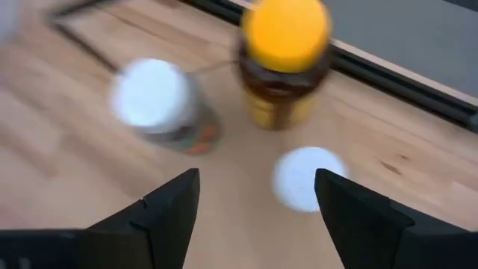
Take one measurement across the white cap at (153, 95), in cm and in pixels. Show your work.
True span ≈ 5.1 cm
Endpoints: (153, 59), (153, 131)
Apparent span = 131 − 59 = 72 px
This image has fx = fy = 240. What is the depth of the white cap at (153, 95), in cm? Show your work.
Depth = focal length × true span / apparent span = 240 × 5.1 / 72 = 17.0 cm
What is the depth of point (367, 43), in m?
0.314
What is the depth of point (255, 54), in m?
0.147
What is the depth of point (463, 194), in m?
0.274
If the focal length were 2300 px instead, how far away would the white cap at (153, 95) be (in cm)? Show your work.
Depth = focal length × true span / apparent span = 2300 × 5.1 / 72 = 162.9 cm
